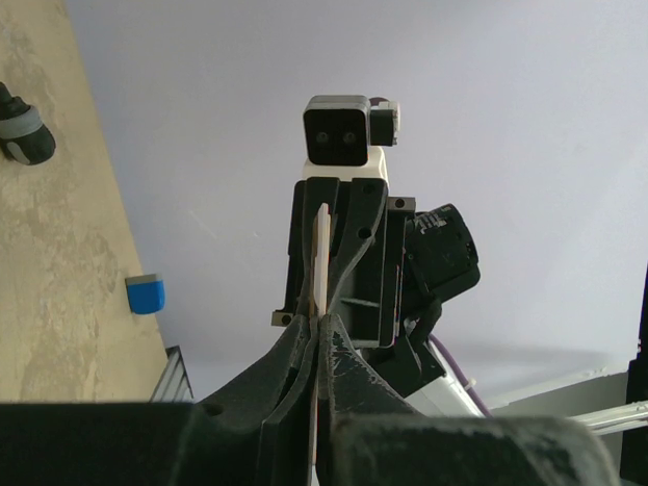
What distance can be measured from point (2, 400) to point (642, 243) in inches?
39.87

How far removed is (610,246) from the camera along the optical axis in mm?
838

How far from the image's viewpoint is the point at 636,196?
31.77 inches

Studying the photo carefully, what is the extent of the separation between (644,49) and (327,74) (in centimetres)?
53.0

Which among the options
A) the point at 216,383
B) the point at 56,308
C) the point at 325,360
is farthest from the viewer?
the point at 216,383

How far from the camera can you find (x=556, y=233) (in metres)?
0.810

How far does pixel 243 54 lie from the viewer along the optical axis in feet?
2.063

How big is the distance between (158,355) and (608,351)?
905 millimetres

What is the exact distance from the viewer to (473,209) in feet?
2.512

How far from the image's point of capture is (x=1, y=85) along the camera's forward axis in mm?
375

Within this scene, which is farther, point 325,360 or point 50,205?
point 50,205

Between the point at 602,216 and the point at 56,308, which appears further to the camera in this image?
the point at 602,216

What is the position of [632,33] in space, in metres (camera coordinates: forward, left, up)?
(0.697, -0.499, 0.338)

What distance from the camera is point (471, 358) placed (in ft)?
2.877

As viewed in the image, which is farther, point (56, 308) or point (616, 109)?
point (616, 109)

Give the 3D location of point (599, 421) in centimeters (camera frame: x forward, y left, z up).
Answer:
(80.4, -51.6, -33.5)

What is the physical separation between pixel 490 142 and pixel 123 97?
0.561 meters

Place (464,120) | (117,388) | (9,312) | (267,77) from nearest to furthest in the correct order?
(9,312) → (117,388) → (267,77) → (464,120)

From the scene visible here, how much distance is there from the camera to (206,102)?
0.642m

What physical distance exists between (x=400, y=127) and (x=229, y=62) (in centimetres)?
26.9

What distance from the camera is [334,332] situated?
120 mm

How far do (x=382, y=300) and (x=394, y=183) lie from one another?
485mm

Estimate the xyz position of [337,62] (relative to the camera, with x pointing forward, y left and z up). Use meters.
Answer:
(0.648, -0.020, 0.260)
